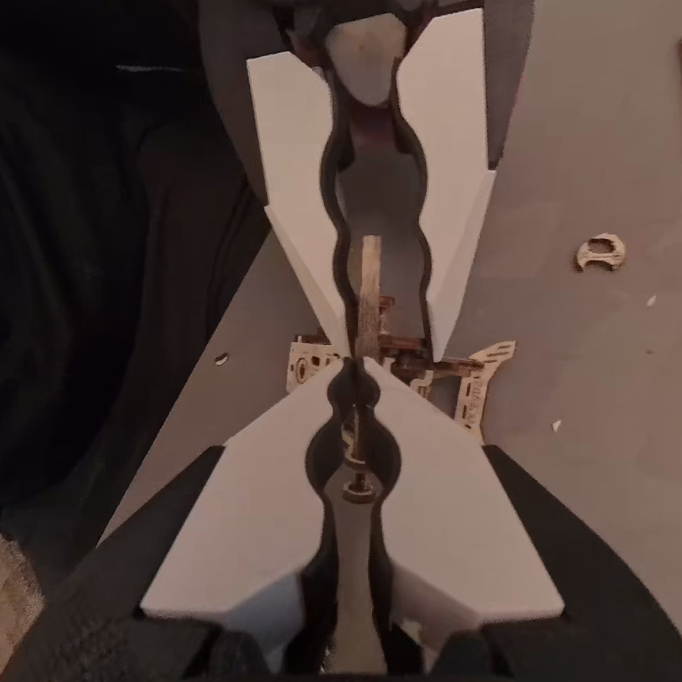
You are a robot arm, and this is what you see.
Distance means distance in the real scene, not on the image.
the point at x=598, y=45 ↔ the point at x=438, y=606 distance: 10.8 inches
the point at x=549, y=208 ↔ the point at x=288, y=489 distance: 7.7 inches
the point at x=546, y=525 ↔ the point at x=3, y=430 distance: 12.2 inches
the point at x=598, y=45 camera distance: 9.3 inches
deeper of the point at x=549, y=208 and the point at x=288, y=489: the point at x=549, y=208
